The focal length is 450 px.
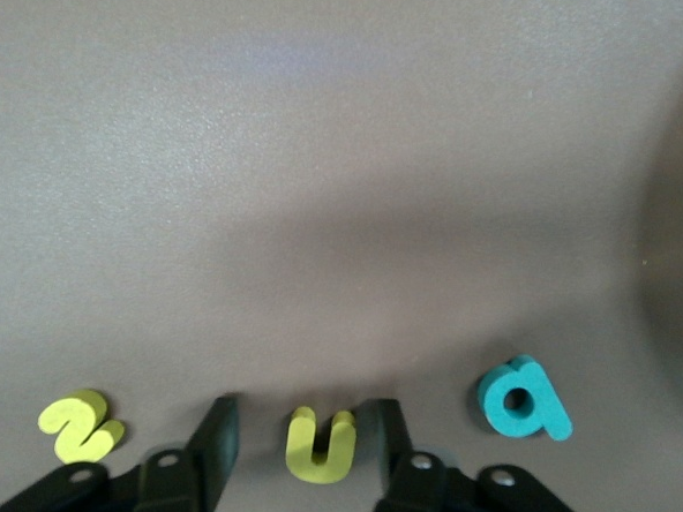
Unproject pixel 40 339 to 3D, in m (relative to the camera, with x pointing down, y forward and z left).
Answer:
(0.029, 0.152, 0.104)

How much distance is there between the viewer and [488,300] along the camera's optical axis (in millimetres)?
153

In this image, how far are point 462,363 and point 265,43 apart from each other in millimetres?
125

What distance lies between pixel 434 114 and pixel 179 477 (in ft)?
0.42

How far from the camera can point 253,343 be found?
6.03 inches

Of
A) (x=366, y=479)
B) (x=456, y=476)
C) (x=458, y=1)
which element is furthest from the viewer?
(x=366, y=479)

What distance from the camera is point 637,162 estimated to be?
0.483 feet

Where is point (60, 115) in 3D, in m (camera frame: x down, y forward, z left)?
(-0.045, 0.143, 0.090)

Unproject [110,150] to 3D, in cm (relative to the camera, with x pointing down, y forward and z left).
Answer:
(-3.4, 14.4, 7.5)

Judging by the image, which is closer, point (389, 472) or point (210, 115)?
point (389, 472)

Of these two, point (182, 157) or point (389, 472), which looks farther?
point (182, 157)

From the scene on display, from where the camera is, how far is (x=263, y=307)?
15.2cm

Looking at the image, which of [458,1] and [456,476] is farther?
[458,1]

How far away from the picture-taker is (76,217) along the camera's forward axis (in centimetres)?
14.7

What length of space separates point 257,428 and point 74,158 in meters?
0.11

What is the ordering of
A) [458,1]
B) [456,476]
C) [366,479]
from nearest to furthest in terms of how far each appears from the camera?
1. [456,476]
2. [458,1]
3. [366,479]

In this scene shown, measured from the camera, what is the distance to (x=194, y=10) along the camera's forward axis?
5.48 inches

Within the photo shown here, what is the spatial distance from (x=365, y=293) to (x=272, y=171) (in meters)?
0.05

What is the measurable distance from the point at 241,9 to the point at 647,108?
13.4 centimetres

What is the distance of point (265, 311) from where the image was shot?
15.2 cm

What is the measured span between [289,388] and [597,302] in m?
0.11

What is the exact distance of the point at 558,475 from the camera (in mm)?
162

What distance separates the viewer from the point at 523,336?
0.507 feet
